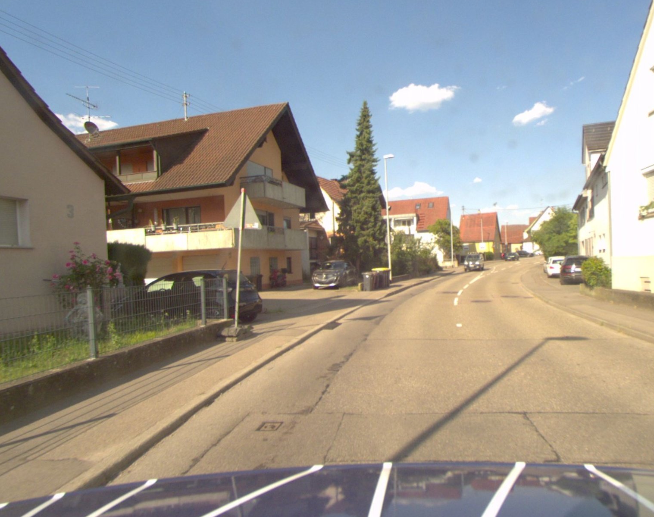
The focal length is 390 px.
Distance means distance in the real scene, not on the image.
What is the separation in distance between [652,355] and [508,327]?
502 centimetres

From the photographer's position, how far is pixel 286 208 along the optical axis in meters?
25.6

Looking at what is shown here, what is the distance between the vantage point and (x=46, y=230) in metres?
9.31

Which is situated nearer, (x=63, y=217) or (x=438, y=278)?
(x=63, y=217)

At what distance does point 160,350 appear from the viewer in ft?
21.5

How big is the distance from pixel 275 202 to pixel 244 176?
2.17 m

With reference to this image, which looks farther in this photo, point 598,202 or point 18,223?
point 598,202

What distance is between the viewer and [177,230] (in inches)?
796

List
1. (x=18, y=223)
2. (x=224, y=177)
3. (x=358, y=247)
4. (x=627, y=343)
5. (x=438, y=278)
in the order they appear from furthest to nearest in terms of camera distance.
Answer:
(x=438, y=278)
(x=358, y=247)
(x=224, y=177)
(x=18, y=223)
(x=627, y=343)

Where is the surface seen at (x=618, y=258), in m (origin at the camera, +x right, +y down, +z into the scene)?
(8.95, -0.03, 10.74)

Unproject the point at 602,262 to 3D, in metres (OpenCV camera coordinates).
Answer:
(15.71, 0.21, 20.02)

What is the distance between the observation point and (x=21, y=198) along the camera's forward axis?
8920 mm

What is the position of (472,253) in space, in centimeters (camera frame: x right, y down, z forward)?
(2862, -101, 7258)

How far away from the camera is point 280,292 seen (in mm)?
21848

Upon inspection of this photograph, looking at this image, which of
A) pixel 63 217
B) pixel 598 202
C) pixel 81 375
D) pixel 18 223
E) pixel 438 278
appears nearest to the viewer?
pixel 81 375

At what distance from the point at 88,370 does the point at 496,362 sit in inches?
271

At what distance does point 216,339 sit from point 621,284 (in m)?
11.2

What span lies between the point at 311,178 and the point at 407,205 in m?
42.3

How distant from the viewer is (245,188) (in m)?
22.2

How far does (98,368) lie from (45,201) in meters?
5.16

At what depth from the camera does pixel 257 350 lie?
25.4ft

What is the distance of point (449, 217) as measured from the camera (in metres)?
64.2

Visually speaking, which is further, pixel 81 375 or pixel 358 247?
pixel 358 247
